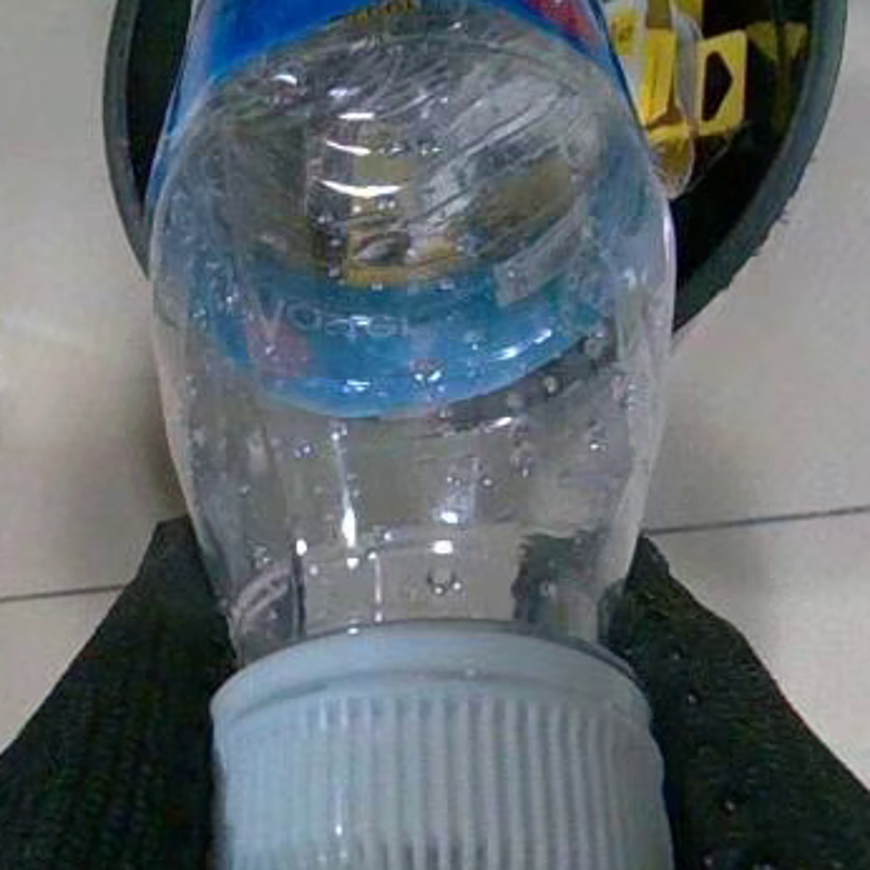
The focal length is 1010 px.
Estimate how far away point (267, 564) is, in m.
0.075
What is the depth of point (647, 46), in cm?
40.5
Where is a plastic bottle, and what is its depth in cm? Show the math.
Pixel: (413, 240)
Edge pixels: (175, 445), (655, 443)
Apparent span = √((655 - 175)² + (445 - 443)²) = 480 px
Actual span ≈ 4.1 cm
Distance = focal length · actual span / apparent span = 1010 · 4.1 / 480 = 8.6 cm
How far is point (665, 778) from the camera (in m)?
0.068
